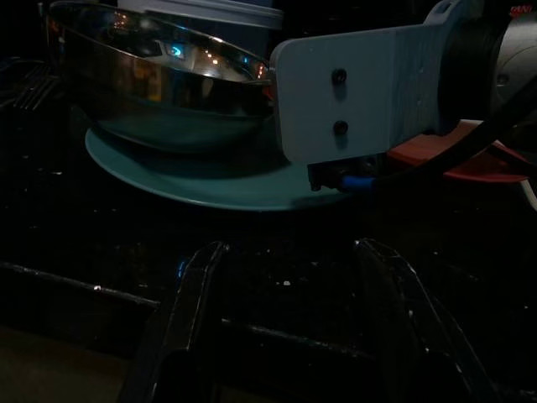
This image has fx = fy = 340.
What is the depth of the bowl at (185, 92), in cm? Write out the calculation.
Real size ≈ 13.2 cm
Opposite edges: (51, 47), (262, 118)
Size in pixels = sqrt((262 - 51)^2 + (118 - 47)^2) = 223 px
Depth = focal length * real size / size in pixels = 340 * 13.2 / 223 = 20.1 cm
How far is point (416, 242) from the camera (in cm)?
20.8
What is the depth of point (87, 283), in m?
0.144
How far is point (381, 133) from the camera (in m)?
0.139
